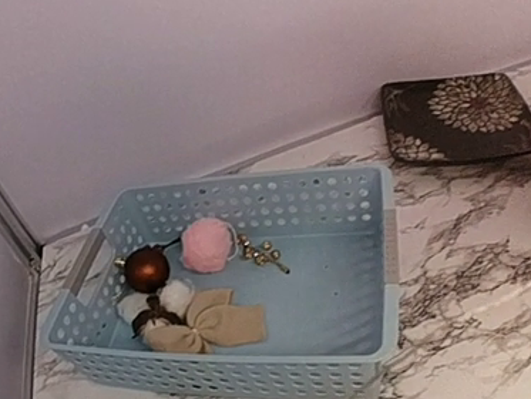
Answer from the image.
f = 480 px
[INFO] the brown ball physical width: 0.05 metres.
[INFO] range the beige bow @ (219, 324) to the dark flowered square plate @ (466, 118): 0.41 metres.
[INFO] estimated depth of the blue basket: 0.49 metres.
[INFO] shallower of the brown ball and the dark flowered square plate: The brown ball.
[INFO] camera-to-beige bow distance: 0.44 metres.
